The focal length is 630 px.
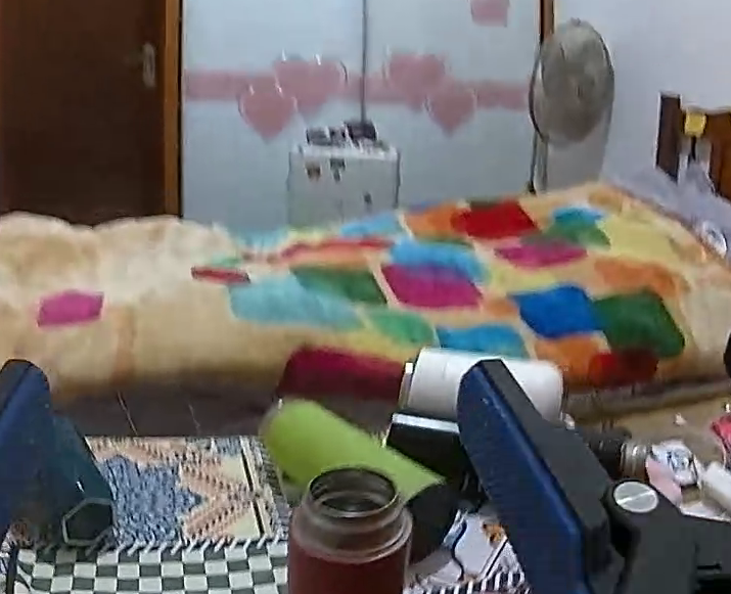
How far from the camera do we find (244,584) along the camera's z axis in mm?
378

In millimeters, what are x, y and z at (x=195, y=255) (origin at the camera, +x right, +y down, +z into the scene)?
(-313, -76, 1135)

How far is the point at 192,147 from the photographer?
7.244 ft

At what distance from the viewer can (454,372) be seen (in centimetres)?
53.4

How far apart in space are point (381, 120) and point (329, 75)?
26.4 cm

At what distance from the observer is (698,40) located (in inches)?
61.88

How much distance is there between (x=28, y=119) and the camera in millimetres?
2499

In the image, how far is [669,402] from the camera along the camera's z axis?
97.4 cm

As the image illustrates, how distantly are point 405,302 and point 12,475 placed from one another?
0.895 m

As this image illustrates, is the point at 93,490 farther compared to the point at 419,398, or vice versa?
the point at 419,398

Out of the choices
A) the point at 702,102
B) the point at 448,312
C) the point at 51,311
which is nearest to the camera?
the point at 51,311

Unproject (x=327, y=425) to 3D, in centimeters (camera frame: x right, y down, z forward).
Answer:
(-2.7, 9.9, 47.8)

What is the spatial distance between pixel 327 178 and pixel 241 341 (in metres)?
1.306

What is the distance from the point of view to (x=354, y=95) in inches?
89.74

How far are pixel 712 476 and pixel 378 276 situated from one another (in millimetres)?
608

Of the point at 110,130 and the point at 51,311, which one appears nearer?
the point at 51,311

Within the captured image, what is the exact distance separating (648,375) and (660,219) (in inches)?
20.55

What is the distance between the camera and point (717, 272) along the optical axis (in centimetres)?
113.1

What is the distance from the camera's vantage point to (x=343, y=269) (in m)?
1.023

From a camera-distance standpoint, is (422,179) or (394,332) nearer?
(394,332)

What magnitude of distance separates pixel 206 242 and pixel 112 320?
50.6cm

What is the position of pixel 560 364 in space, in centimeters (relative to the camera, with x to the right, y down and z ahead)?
(29.3, 10.6, 90.8)

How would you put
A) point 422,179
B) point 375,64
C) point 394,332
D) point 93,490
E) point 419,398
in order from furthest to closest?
1. point 422,179
2. point 375,64
3. point 394,332
4. point 419,398
5. point 93,490
